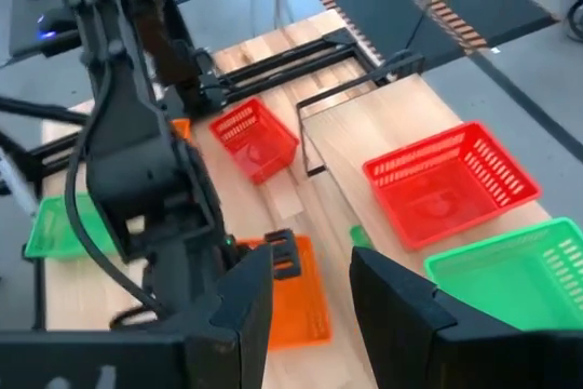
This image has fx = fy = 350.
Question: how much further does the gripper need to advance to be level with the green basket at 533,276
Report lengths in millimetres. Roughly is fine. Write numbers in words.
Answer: two hundred thirty-four millimetres

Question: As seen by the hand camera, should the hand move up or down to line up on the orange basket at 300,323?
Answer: down

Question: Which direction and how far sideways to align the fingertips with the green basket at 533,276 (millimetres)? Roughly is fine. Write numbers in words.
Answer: right by two hundred seventy millimetres

